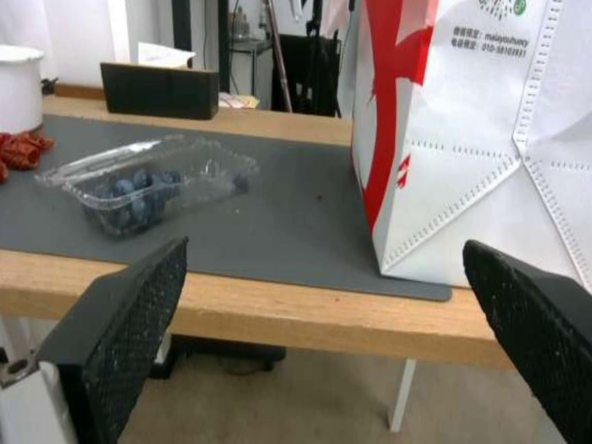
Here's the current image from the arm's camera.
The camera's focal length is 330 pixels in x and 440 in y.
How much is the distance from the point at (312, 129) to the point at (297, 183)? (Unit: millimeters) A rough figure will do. About 295 mm.
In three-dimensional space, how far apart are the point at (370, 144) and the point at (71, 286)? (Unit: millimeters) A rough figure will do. About 290 mm.
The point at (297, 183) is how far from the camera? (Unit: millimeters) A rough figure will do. About 480 mm.
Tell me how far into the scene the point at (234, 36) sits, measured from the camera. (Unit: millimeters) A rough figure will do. About 1848 mm.
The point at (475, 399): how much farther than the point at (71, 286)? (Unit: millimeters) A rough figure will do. About 965 mm.
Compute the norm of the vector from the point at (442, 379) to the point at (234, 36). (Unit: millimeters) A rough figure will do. About 1641 mm.
